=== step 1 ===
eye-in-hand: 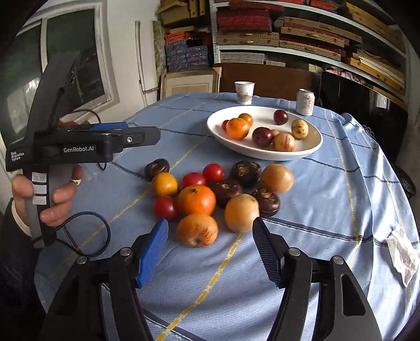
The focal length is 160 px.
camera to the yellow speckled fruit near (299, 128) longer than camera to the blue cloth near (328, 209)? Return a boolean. True
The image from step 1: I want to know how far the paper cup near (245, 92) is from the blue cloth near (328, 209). Approximately 488 mm
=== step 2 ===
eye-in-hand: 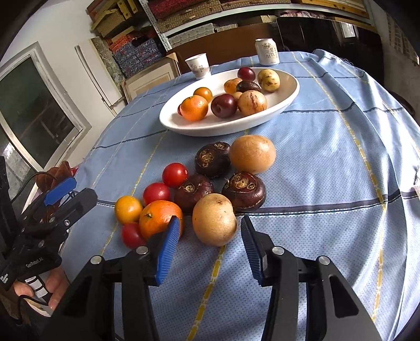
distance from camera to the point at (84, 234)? Approximately 203 mm
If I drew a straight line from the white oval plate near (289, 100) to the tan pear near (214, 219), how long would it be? Approximately 171 mm
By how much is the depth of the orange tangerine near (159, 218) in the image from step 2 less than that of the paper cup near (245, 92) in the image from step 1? 384 mm
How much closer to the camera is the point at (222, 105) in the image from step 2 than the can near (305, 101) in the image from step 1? 218 mm
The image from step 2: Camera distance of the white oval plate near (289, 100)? Approximately 171 mm
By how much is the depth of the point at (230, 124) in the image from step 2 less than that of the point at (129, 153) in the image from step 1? 156 mm
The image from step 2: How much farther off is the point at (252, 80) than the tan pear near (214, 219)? Approximately 180 mm
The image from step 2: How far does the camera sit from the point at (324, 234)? Approximately 105 mm
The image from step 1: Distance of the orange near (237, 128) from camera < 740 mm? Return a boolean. True
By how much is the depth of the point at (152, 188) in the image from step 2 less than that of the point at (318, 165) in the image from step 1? 90 mm
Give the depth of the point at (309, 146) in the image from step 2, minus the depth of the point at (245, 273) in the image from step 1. 28 mm
